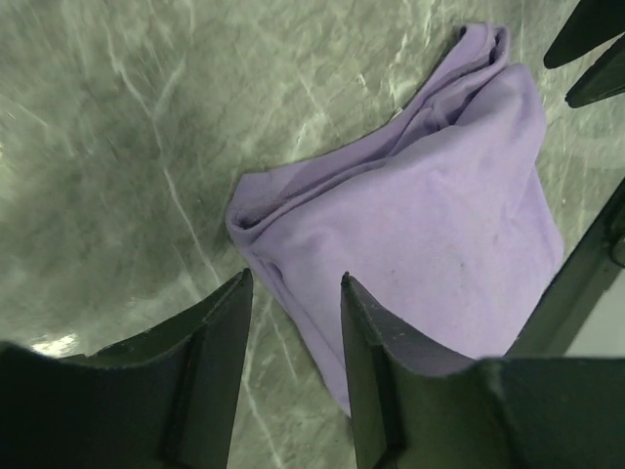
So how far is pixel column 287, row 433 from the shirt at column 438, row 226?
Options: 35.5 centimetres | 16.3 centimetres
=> 16.3 centimetres
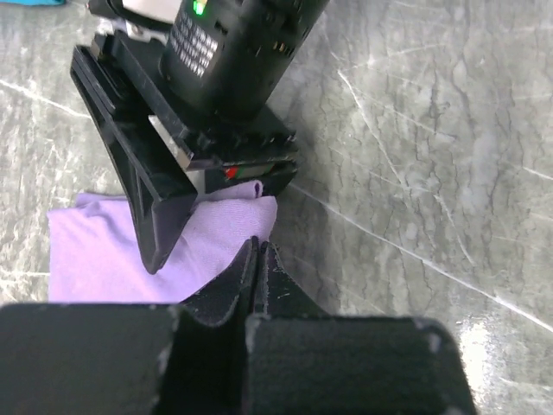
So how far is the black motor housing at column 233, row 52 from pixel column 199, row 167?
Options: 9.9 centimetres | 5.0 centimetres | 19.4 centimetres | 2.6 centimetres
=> 5.0 centimetres
